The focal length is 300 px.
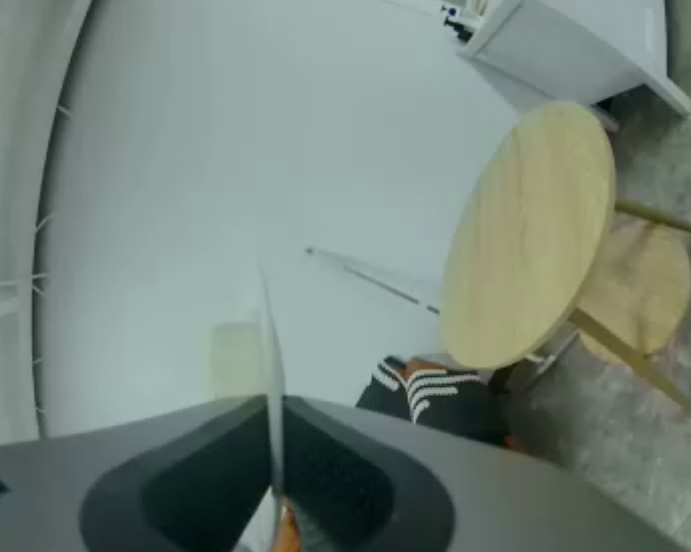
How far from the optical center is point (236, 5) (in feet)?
2.992

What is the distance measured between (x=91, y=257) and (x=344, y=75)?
148.5 centimetres

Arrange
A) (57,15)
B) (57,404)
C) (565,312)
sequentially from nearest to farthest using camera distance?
(565,312) < (57,15) < (57,404)

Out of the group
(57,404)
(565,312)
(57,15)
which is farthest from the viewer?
(57,404)

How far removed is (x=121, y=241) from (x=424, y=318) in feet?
4.673

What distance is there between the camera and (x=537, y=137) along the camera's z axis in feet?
1.758

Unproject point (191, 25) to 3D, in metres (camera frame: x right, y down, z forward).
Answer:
(-0.603, -1.064, 0.931)

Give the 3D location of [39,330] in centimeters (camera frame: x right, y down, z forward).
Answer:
(-196.8, 40.3, 137.5)

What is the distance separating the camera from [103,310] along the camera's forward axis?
4.272 ft

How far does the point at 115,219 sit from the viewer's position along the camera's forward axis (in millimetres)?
1169

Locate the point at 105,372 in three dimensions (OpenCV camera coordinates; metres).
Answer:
(-1.382, 0.604, 1.417)

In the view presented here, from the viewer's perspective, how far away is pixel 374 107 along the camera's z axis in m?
1.038

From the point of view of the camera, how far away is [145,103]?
1023 millimetres

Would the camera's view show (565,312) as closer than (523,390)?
Yes

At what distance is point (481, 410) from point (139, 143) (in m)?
1.698

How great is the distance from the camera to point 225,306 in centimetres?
126.5

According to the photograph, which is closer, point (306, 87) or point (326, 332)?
point (306, 87)

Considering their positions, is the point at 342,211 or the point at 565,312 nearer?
the point at 565,312

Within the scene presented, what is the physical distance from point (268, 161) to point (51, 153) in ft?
4.115

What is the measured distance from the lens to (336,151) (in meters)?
1.087

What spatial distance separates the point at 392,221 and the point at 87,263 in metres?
1.522

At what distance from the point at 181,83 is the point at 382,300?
1.239 m

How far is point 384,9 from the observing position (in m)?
0.926
